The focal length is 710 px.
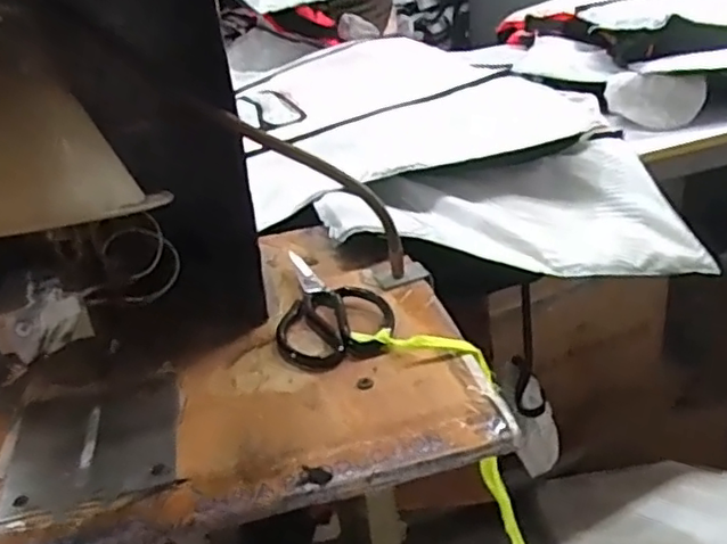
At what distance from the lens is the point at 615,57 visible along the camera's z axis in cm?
118.2

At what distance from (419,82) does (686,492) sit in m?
0.77

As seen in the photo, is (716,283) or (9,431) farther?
(716,283)

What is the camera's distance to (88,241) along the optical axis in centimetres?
61.7

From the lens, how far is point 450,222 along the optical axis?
0.84 m

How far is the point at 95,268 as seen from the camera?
62.9 centimetres

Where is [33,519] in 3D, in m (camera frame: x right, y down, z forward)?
(-0.232, 0.175, 0.503)

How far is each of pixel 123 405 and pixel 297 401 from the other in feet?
0.49

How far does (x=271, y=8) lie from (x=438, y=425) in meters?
1.39

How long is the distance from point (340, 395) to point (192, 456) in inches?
4.92

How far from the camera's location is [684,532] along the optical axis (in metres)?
1.03

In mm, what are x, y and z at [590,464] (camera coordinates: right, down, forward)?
(409, 347, 1285)

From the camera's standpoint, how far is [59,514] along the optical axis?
1.640 feet

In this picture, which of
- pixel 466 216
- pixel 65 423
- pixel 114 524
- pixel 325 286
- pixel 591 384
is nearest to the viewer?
pixel 114 524

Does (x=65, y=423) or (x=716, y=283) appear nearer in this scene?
(x=65, y=423)

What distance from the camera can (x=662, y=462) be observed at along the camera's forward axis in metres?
1.31

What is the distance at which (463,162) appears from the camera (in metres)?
0.90

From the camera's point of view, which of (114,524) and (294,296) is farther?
(294,296)

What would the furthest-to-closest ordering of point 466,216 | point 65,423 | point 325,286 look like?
point 466,216, point 325,286, point 65,423

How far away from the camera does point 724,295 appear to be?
128.3 cm

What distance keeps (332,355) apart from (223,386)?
9.6cm

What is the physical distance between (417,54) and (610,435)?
77.3 centimetres

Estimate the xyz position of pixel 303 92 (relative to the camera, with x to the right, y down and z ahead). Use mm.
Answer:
(-103, -308, 1227)
